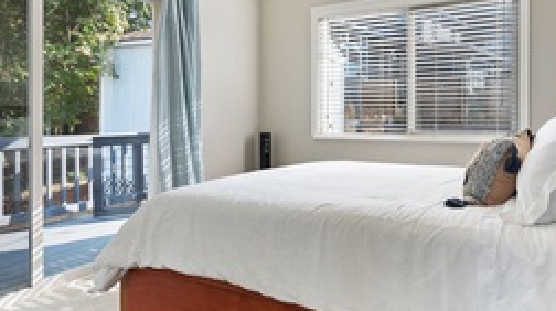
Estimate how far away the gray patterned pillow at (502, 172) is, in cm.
170.0
